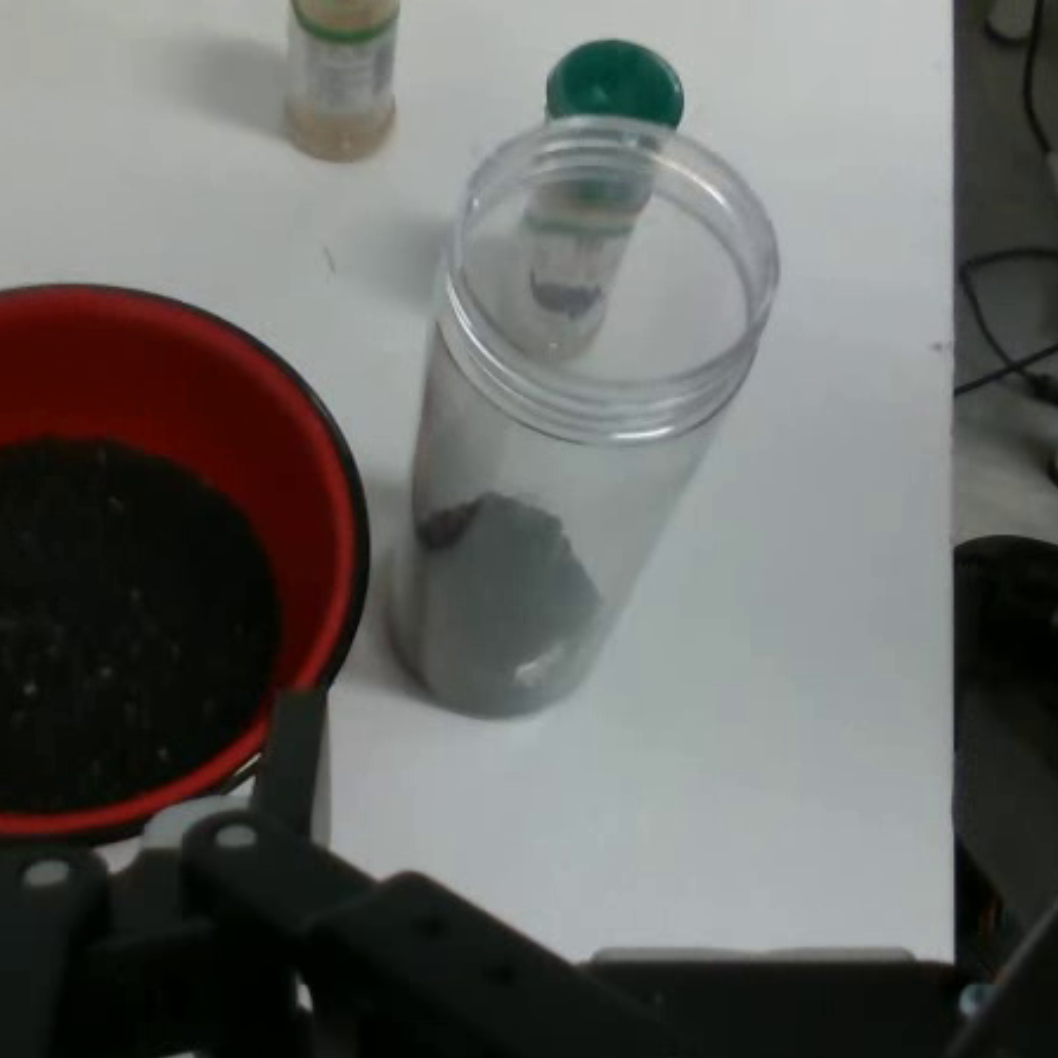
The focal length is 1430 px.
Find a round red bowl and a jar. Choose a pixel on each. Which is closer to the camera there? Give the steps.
Round red bowl: pixel (65, 360), depth ≈ 40.1 cm
Jar: pixel (555, 462), depth ≈ 27.7 cm
Comparison: 27.7 < 40.1
Answer: jar
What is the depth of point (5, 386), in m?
0.402
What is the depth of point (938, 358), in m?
0.474
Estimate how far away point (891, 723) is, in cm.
41.7
